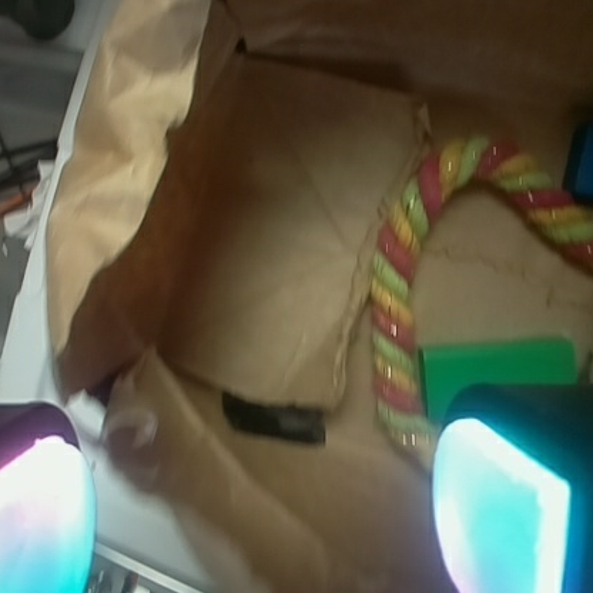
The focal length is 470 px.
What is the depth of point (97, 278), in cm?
10.5
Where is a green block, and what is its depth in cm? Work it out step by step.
Pixel: (529, 361)
Opposite edges: (422, 386), (577, 366)
Apparent size = √((577 − 422)² + (386 − 366)²) = 156 px
Real size ≈ 6.5 cm
Distance = focal length × real size / apparent size = 470 × 6.5 / 156 = 19.6 cm
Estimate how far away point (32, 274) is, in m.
0.261
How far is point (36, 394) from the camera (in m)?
0.257
